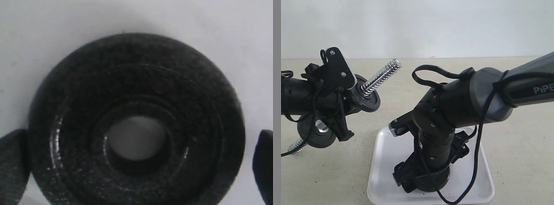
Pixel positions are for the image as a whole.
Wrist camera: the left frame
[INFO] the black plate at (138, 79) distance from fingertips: 3cm
